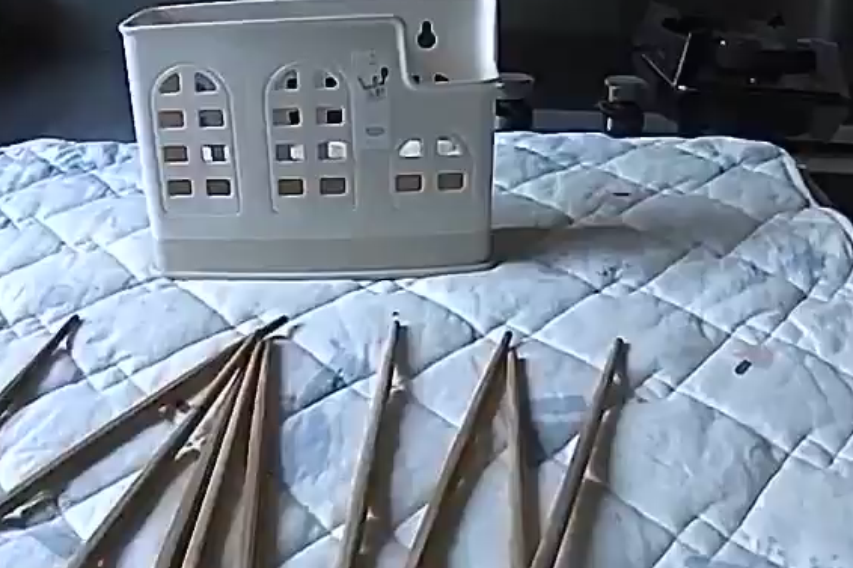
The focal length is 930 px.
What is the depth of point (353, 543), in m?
0.323
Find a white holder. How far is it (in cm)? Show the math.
Location: (311, 137)
Opposite edges: (137, 144), (492, 132)
Apparent size = sqrt((492 - 137)^2 + (144 - 132)^2) = 355 px
Physical size: about 19.3 cm
Distance = focal length * physical size / apparent size = 930 * 19.3 / 355 = 50.6 cm
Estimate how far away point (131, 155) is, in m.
0.728
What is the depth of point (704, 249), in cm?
54.0
